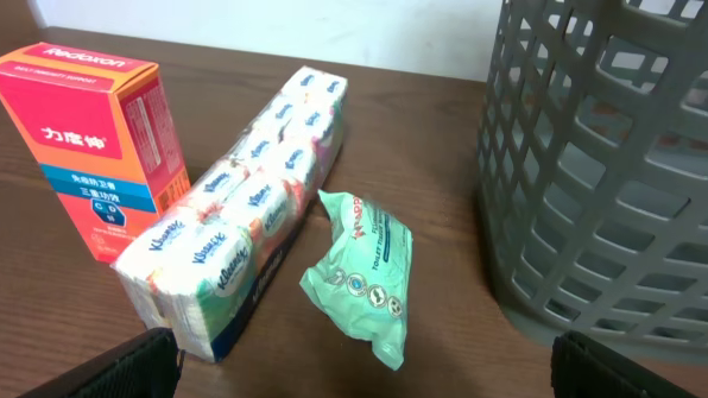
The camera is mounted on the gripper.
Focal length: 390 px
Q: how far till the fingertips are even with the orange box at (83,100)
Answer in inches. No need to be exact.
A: 5 inches
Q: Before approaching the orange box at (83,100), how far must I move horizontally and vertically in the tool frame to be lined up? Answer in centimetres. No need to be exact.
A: Left 14 centimetres, then up 4 centimetres
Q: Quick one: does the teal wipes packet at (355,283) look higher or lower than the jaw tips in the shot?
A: Higher
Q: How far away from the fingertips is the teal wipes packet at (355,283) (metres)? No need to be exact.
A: 0.13 metres
